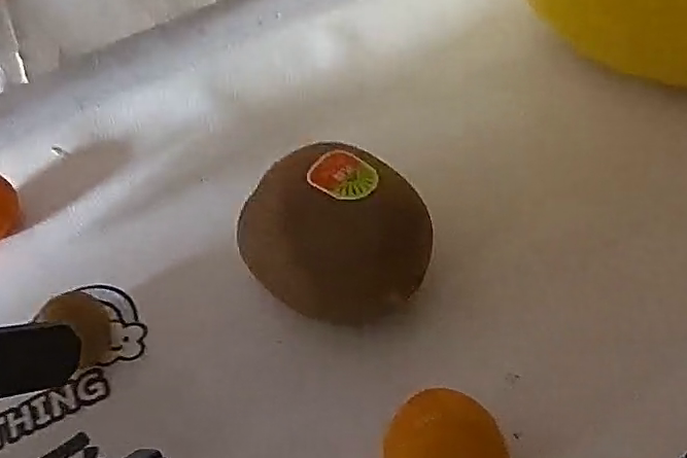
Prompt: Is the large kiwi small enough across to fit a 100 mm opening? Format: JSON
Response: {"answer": true}

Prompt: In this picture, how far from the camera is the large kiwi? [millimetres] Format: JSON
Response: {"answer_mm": 229}

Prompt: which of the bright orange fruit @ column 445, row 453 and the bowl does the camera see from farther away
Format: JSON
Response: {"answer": "bowl"}

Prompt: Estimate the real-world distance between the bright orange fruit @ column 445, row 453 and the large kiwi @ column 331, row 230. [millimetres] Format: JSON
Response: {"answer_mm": 76}

